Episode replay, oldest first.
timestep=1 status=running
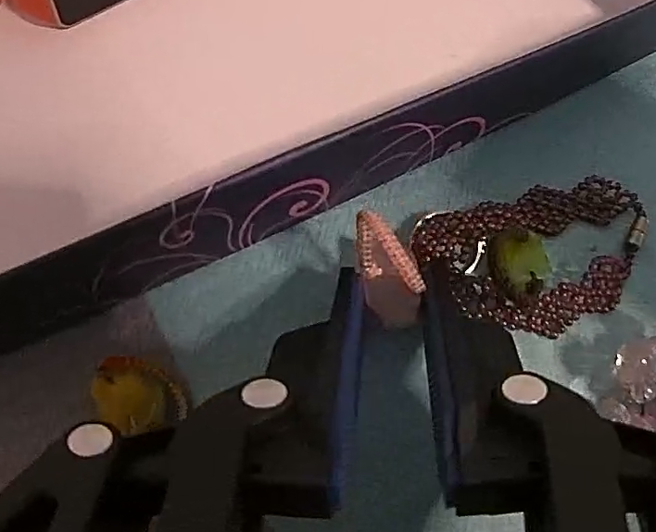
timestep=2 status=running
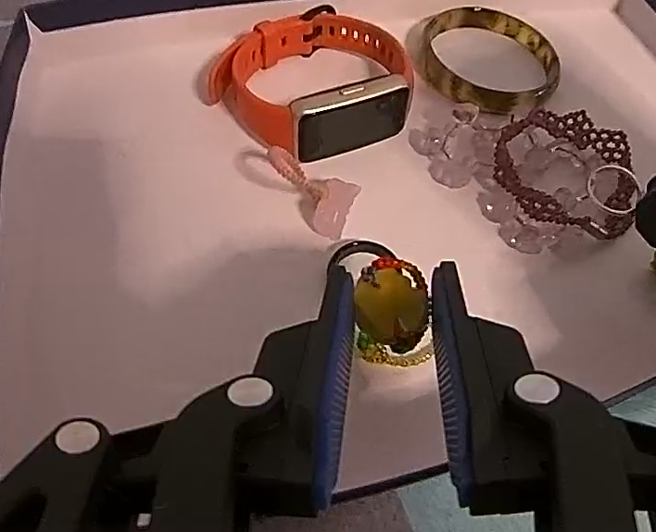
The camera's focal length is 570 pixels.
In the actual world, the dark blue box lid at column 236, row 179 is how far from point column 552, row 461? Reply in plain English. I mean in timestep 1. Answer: As the crow flies, the dark blue box lid at column 236, row 179 to point column 552, row 461 is 79mm.
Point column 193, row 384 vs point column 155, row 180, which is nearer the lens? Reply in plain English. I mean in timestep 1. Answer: Comparing point column 193, row 384 and point column 155, row 180, the smaller distance from the camera belongs to point column 193, row 384.
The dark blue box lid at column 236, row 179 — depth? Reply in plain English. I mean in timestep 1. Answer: The dark blue box lid at column 236, row 179 sits 114mm from the camera.
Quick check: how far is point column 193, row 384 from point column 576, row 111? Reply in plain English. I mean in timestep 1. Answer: The distance of point column 193, row 384 from point column 576, row 111 is about 137mm.
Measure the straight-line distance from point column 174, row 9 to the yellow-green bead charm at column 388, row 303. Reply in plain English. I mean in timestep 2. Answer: The distance from point column 174, row 9 to the yellow-green bead charm at column 388, row 303 is 154mm.
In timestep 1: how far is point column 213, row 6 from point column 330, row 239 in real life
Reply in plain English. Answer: A string stretched from point column 330, row 239 to point column 213, row 6 would measure 100mm.
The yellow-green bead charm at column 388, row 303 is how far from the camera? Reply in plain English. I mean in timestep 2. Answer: Measured from the camera, the yellow-green bead charm at column 388, row 303 is 124mm away.
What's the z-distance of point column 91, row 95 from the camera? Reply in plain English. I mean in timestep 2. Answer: Point column 91, row 95 is at a depth of 200mm.
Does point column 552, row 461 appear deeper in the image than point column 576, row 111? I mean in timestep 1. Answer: No
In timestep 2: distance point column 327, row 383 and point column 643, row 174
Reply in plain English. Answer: The real-world distance between point column 327, row 383 and point column 643, row 174 is approximately 173mm.
